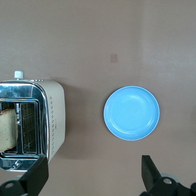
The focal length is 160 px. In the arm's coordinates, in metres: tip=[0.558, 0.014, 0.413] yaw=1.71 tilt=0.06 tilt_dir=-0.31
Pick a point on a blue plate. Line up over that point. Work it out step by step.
Blue plate: pixel (132, 112)
Going straight down, the gripper lands at: (105, 100)
Offset right in the image ≈ 0.094 m
Offset up in the image ≈ -0.047 m
Image right, in the arm's axes = (cos(yaw), sin(yaw)) = (cos(1.71), sin(1.71)) = (-0.139, 0.990)
Image up, in the arm's axes = (-sin(yaw), cos(yaw)) = (-0.990, -0.139)
Move = offset right × image right + offset up × image up = 0.094 × (-0.139, 0.990) + (-0.047) × (-0.990, -0.139) = (0.033, 0.100) m
New position = tip + move = (0.558, 0.014) + (0.033, 0.100) = (0.591, 0.114) m
Distance to move = √(0.033² + 0.100²) = 0.105 m
Lined up before the move (within 0.02 m)? 0.105 ≥ 0.02, so no
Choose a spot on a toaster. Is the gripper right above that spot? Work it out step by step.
Toaster: pixel (29, 123)
Going straight down, the gripper lands at: (105, 100)
Offset right in the image ≈ -0.209 m
Offset up in the image ≈ -0.035 m
Image right, in the arm's axes = (cos(yaw), sin(yaw)) = (cos(1.71), sin(1.71)) = (-0.139, 0.990)
Image up, in the arm's axes = (-sin(yaw), cos(yaw)) = (-0.990, -0.139)
Move = offset right × image right + offset up × image up = -0.209 × (-0.139, 0.990) + (-0.035) × (-0.990, -0.139) = (0.064, -0.202) m
New position = tip + move = (0.558, 0.014) + (0.064, -0.202) = (0.622, -0.188) m
Distance to move = √(0.064² + (-0.202)²) = 0.212 m
Lined up (within 0.02 m)? 0.212 ≥ 0.02, so no
